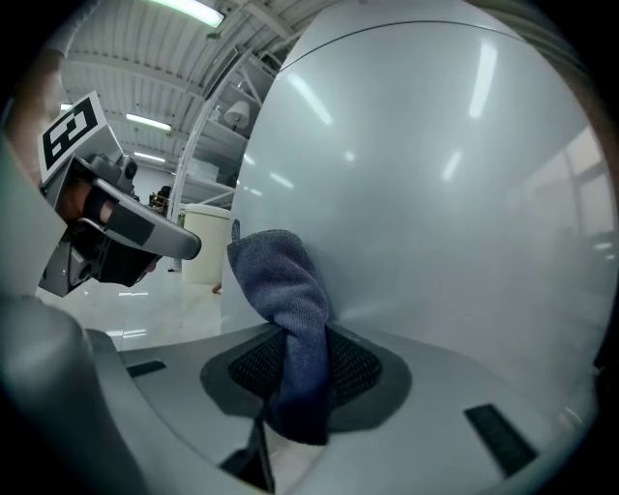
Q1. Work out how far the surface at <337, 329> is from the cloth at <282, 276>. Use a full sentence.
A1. The segment joining the surface at <337, 329> and the cloth at <282, 276> has a length of 2.0 inches.

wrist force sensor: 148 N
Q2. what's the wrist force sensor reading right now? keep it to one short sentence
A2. the wrist force sensor reads 148 N.

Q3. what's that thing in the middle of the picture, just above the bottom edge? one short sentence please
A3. it's a dark grey-blue cloth held in the gripper.

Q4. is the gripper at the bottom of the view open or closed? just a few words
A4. closed on something

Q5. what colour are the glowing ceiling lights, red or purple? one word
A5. white

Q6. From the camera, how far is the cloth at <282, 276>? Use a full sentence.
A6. The cloth at <282, 276> lies at roughly 4.0 inches from the camera.

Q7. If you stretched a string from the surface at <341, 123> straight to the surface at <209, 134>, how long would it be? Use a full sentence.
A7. Between the surface at <341, 123> and the surface at <209, 134>, the distance is 51.7 inches.

